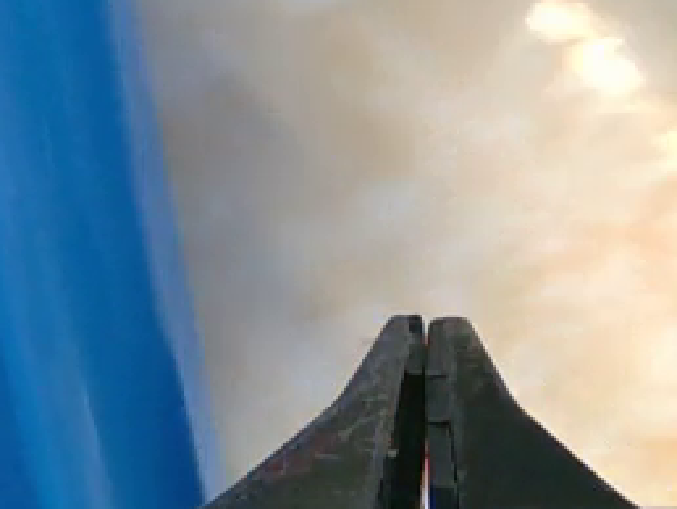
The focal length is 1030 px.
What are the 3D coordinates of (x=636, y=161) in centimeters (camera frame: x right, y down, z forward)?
(6.6, -2.1, 22.3)

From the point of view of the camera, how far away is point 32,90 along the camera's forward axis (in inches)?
9.20

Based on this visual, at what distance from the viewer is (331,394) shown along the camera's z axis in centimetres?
24.0

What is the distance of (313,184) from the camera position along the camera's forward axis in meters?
0.230

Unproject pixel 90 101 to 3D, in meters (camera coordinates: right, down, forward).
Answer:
(-0.054, -0.034, 0.232)

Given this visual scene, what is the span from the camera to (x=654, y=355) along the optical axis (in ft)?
0.761

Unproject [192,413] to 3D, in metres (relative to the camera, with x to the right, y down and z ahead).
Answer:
(-0.033, 0.036, 0.243)

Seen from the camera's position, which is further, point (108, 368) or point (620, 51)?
point (108, 368)

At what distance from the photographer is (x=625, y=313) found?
230 mm

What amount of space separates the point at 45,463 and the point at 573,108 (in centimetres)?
14.6

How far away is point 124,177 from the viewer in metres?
0.233

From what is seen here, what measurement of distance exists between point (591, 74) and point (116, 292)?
117 mm

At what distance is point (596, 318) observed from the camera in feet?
0.758

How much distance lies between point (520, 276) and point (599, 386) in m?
0.032

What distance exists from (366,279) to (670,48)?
8.5 centimetres

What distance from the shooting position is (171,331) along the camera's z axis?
9.42 inches

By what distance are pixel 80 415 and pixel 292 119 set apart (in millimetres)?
86

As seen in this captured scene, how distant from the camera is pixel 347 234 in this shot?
232 mm

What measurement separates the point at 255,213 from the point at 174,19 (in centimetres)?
4.6
